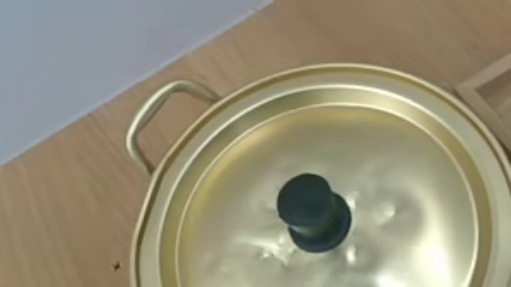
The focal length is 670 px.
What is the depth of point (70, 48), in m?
0.40
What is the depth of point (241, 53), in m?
0.44
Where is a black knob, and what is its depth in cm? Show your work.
Location: (313, 210)
Edges: (285, 184), (339, 243)
Span in the image = sqrt((339 - 285)^2 + (243 - 184)^2) = 80 px
Actual span: about 3.4 cm
Depth = focal length * actual span / span in the image = 670 * 3.4 / 80 = 28.5 cm
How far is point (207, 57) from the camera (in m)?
0.45
